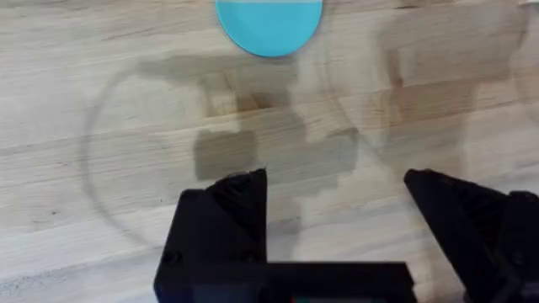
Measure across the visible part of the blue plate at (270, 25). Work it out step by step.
True span ≈ 9.8 cm
Edge pixels: (224, 28), (315, 28)
Span in pixels = 315 − 224 = 91 px
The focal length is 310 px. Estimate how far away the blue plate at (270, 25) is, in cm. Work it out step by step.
Distance = focal length × true span / span in pixels = 310 × 9.8 / 91 = 33.4 cm
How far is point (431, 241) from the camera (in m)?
0.421
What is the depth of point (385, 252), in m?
0.410
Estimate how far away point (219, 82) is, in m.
0.335
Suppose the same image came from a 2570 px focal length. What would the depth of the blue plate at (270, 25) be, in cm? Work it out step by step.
Distance = focal length × true span / span in pixels = 2570 × 9.8 / 91 = 276.8 cm
